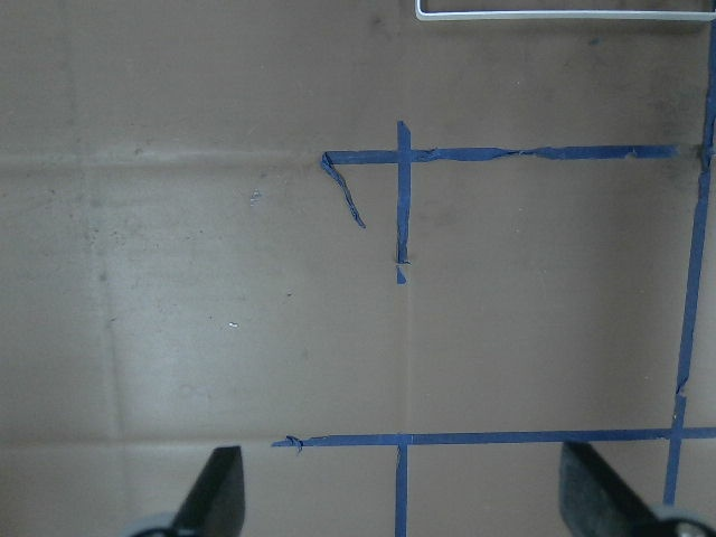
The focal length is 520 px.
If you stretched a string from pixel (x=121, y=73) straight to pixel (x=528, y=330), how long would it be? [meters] 0.384 meters.
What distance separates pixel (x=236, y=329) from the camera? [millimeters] 434 millimeters.
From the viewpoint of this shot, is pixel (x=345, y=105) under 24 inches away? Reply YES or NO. YES.
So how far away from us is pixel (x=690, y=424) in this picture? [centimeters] 45.3 centimeters.
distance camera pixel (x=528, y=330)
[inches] 17.2 inches.
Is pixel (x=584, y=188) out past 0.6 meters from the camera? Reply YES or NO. NO.
